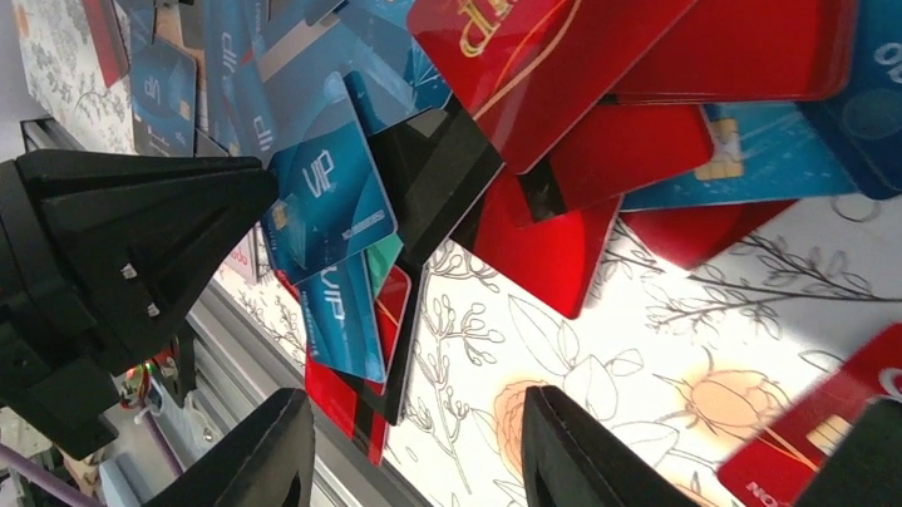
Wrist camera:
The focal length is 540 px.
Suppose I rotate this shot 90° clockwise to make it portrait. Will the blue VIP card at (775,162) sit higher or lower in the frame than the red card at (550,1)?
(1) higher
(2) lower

2

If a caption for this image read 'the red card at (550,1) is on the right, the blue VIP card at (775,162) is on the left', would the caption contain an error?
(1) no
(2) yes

2

